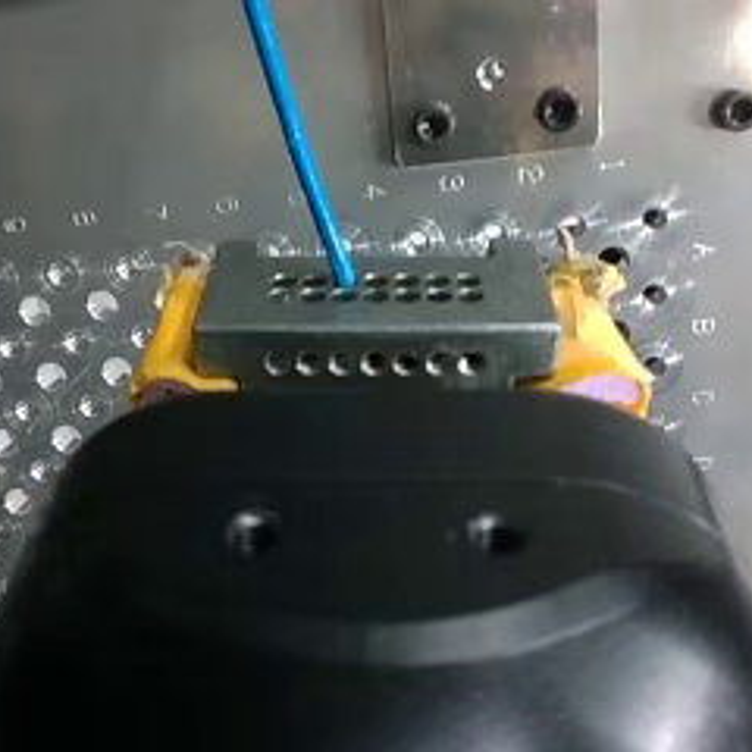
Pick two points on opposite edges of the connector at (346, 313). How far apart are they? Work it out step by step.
True size ≈ 4.8 cm
Edges: (198, 313), (553, 313)
Size in pixels = 553 - 198 = 355 px
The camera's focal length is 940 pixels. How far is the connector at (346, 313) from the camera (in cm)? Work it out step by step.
Distance from the camera = focal length × true size / size in pixels = 940 × 4.8 / 355 = 12.7 cm
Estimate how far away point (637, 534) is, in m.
0.079
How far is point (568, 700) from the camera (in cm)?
7.1
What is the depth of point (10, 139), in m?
0.253
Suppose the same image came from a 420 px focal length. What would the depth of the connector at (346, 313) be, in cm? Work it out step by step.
Distance from the camera = focal length × true size / size in pixels = 420 × 4.8 / 355 = 5.7 cm
